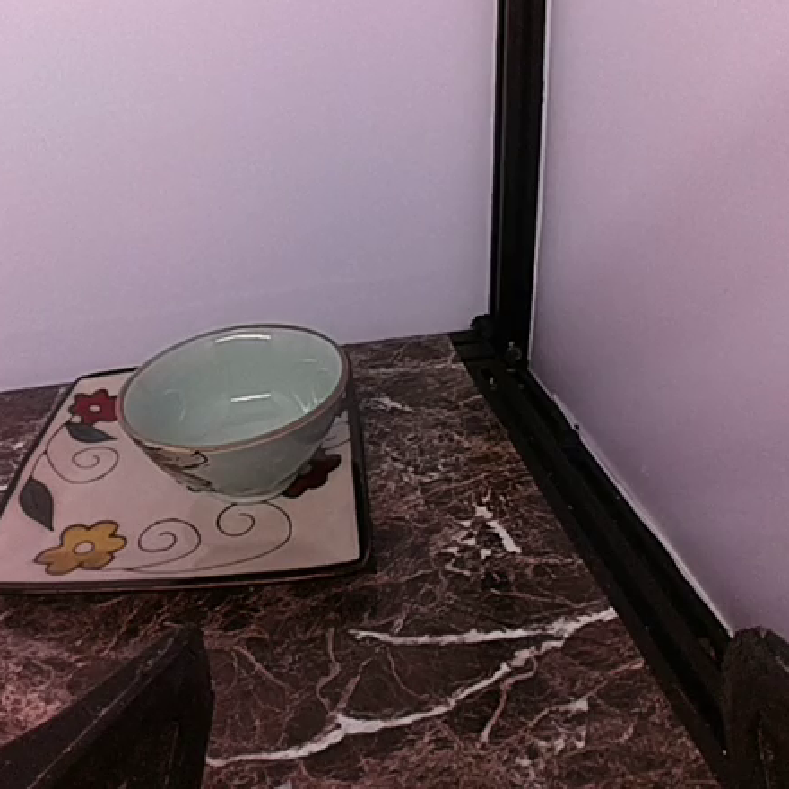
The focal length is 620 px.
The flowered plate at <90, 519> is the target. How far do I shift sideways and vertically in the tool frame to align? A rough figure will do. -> Left 8 inches, then down 4 inches.
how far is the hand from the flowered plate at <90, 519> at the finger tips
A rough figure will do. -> Roughly 11 inches.
